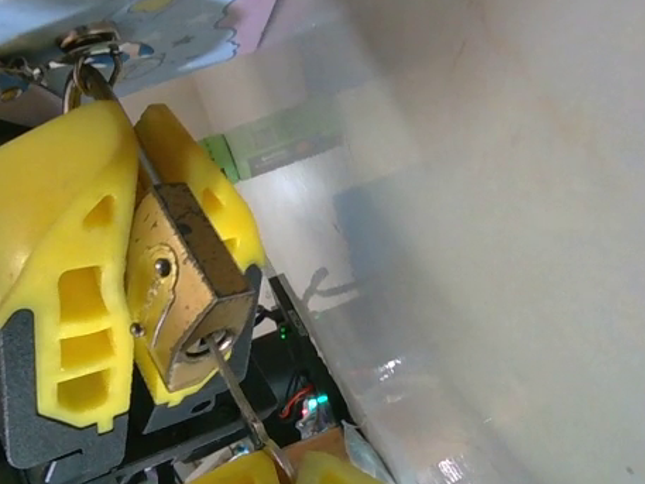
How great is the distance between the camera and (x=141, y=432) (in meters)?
0.128

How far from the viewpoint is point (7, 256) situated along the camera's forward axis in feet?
0.290

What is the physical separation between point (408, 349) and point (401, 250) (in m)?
0.037

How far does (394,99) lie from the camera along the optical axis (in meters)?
0.090

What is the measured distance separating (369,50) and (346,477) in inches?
2.65

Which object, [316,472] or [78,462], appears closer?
[316,472]

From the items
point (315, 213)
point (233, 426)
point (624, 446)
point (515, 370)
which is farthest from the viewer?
point (315, 213)

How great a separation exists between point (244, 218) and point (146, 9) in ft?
0.146

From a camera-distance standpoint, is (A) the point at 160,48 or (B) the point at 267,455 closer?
(B) the point at 267,455

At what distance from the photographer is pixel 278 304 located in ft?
1.615

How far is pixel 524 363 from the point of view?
0.079m

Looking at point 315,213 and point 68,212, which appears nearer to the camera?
point 68,212

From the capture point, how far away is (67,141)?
93 mm

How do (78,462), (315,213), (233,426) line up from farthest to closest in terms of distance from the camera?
(315,213) → (233,426) → (78,462)

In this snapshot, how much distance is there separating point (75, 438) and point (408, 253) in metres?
0.079

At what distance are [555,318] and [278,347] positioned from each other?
386 millimetres

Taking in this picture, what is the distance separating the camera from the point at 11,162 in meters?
0.095

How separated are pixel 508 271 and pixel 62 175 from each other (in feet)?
0.235

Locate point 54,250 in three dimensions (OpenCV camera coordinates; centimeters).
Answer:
(-4.4, 0.1, 8.8)

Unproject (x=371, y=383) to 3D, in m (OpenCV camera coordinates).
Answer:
(0.020, 0.056, 0.220)

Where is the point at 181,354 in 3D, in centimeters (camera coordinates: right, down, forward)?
(-2.5, 2.0, 9.6)

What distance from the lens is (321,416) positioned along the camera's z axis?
40.2 centimetres

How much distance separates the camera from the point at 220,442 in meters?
0.154
